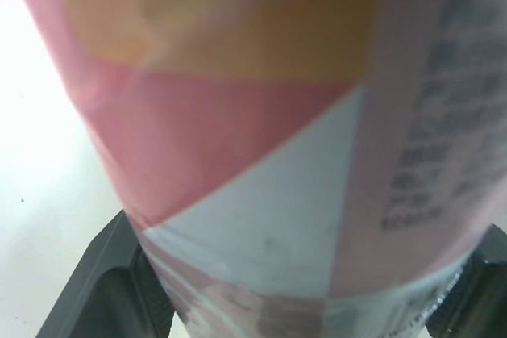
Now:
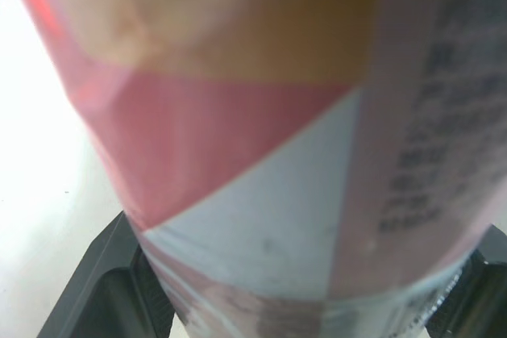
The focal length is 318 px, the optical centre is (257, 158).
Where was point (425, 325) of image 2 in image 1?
on the gripper
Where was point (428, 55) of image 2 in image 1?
moved
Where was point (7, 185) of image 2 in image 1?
out of view
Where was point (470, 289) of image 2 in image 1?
on the gripper
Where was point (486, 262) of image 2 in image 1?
on the gripper
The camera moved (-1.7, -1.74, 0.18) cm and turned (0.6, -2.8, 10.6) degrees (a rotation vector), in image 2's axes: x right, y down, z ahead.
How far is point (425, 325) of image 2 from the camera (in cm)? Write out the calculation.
In image 1: it moves with the camera, so can't triangulate
Estimated depth: about 6.8 cm
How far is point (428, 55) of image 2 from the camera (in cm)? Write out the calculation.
In image 1: it moved, so can't triangulate
Estimated depth: about 4.1 cm
